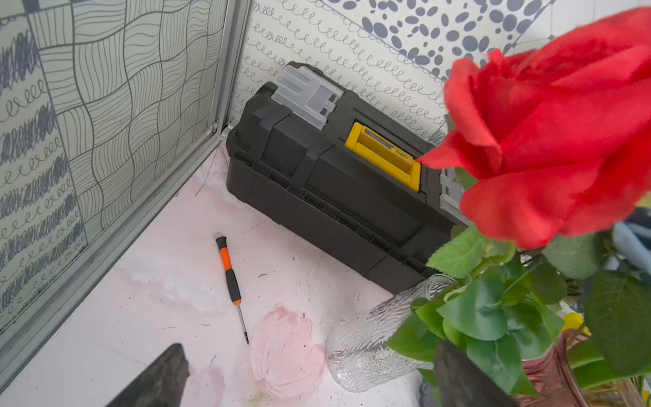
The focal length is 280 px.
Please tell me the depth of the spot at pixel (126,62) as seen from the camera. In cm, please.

Approximately 28 cm.

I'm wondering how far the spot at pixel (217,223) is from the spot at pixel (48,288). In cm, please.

Approximately 21 cm.

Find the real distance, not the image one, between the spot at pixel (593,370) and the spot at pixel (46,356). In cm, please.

Approximately 54 cm.

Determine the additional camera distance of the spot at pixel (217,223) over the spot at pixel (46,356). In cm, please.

Approximately 17 cm.

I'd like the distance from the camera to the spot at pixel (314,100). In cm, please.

Approximately 40 cm.

